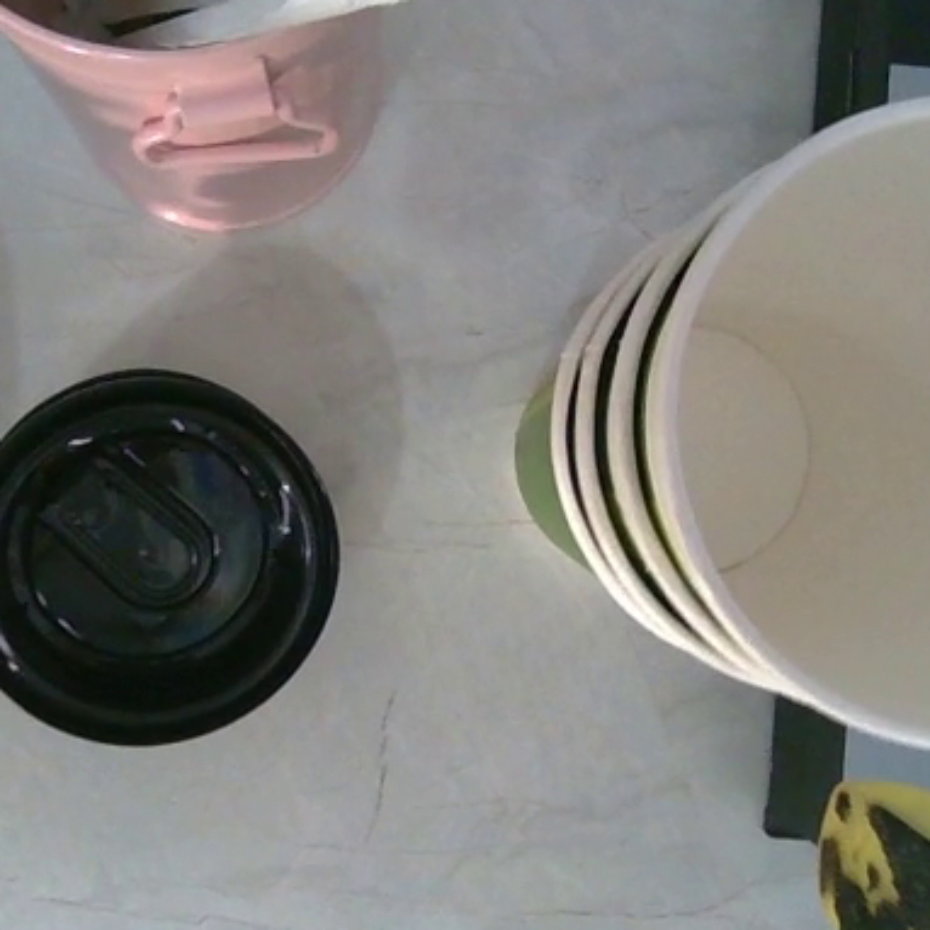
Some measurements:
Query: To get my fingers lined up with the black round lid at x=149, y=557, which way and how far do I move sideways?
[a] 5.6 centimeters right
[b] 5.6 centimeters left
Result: b
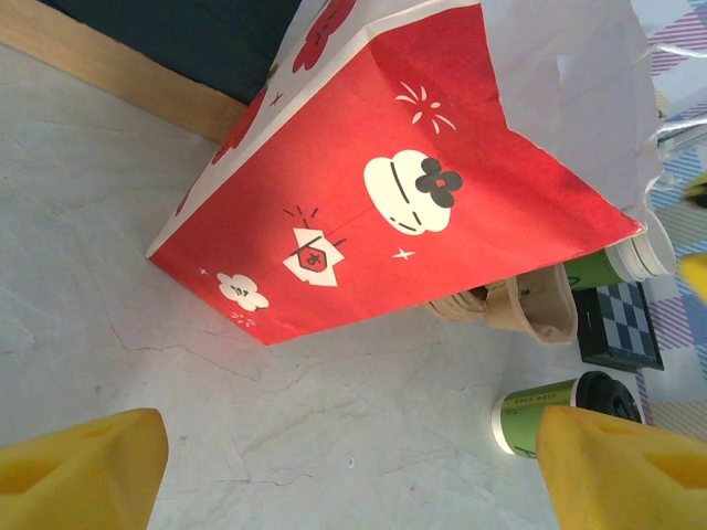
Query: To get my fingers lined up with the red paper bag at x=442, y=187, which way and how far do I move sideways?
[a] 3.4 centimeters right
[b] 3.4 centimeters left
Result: a
